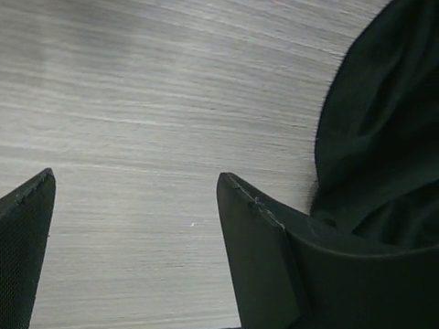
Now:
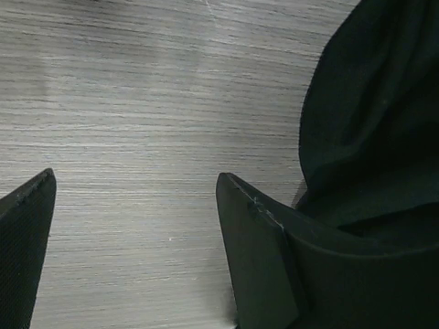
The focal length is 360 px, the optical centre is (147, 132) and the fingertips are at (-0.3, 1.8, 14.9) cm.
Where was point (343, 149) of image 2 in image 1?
[358, 139]
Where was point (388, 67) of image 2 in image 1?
[400, 67]
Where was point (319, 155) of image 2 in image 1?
[334, 147]
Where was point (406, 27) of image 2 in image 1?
[418, 34]
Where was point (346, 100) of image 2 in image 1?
[363, 96]
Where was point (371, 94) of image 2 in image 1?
[385, 91]
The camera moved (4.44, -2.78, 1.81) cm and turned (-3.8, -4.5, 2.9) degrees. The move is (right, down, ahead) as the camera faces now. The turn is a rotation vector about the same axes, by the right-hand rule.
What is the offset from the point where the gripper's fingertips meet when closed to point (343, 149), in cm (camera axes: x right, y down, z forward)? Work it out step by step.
In image 1: (358, 139)
Lens distortion: small
With the camera's turn undone = (358, 139) rotated by (3.8, 4.5, -2.9) degrees = (398, 103)
Shift in x = 398 - 343 = 55 px
Pixels from centre = 398 - 147 = 251 px
Depth = (focal length × move right - pixels from centre × move ahead) / shift = (360 × 4.44 - 251 × 1.81) / 55 = (1598.4 - 454.31) / 55 = 1144.09 / 55 = 20.8 cm
Right of the camera = (x - centre x) × depth / focal length = (343 - 147) × 20.8 / 360 = 11.3 cm
Down from the camera = (y - centre y) × depth / focal length = (149 - 132) × 20.8 / 360 = 1.0 cm
Offset = (right, down, depth) - fingertips = (11.3, 1.0, 20.8) - (-0.3, 1.8, 14.9) = (11.6, -0.8, 5.9) cm
Is that point where the fingertips would close? no
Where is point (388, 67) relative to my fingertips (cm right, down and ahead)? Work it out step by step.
In image 1: (400, 67)
Lens distortion: small
With the camera's turn undone = (400, 67) rotated by (3.8, 4.5, -2.9) degrees = (445, 23)
Shift in x = 445 - 388 = 57 px
Pixels from centre = 445 - 147 = 298 px
Depth = (focal length × move right - pixels from centre × move ahead) / shift = (360 × 4.44 - 298 × 1.81) / 57 = (1598.4 - 539.38) / 57 = 1059.02 / 57 = 18.6 cm
Right of the camera ≈ 12.6 cm
Down from the camera ≈ -3.4 cm
Offset = (right, down, depth) - fingertips = (12.6, -3.4, 18.6) - (-0.3, 1.8, 14.9) = (12.9, -5.2, 3.7) cm
Is that point where the fingertips would close? no
